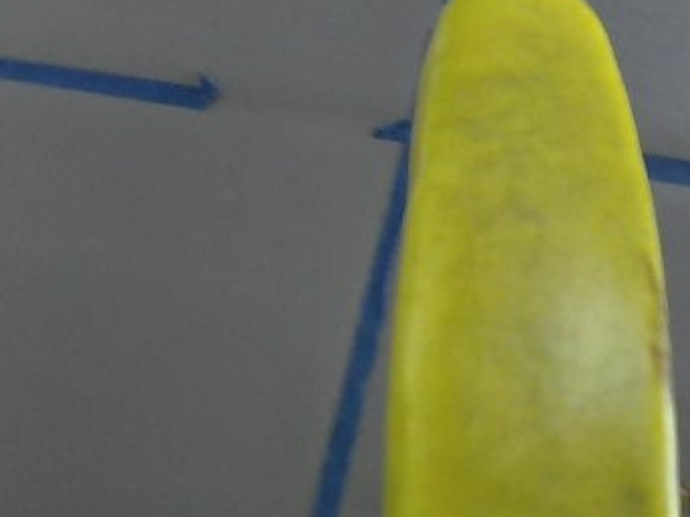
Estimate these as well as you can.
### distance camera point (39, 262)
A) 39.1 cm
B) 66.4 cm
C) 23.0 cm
A)

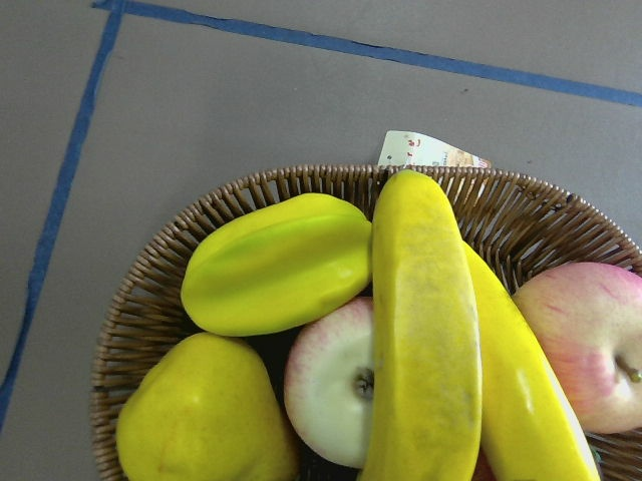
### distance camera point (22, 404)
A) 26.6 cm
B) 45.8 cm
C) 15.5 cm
A)

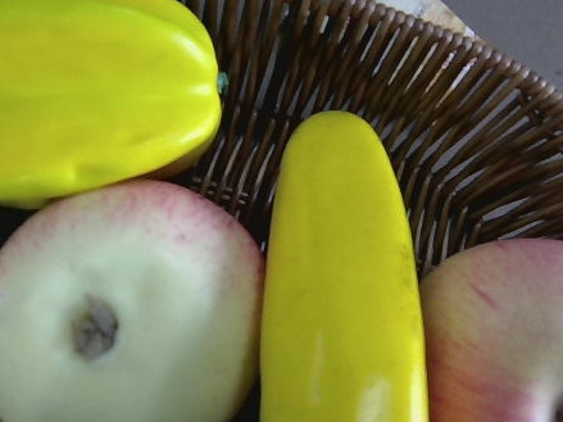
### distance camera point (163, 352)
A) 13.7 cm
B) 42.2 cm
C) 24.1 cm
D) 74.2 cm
A)

